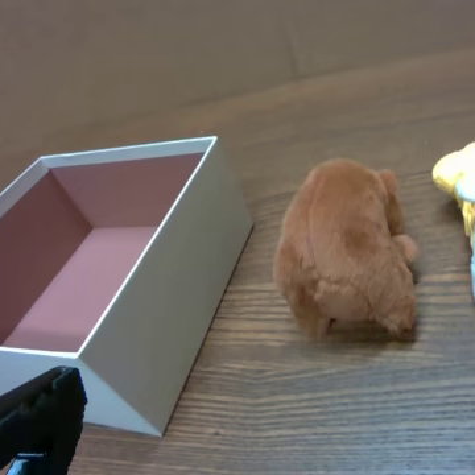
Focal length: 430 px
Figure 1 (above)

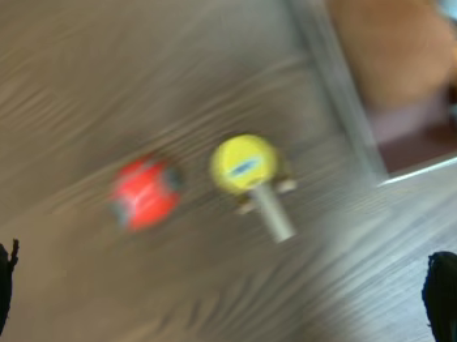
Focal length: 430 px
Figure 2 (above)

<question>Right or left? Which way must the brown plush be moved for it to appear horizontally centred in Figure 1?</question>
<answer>left</answer>
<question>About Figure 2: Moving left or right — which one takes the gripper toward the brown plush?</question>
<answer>right</answer>
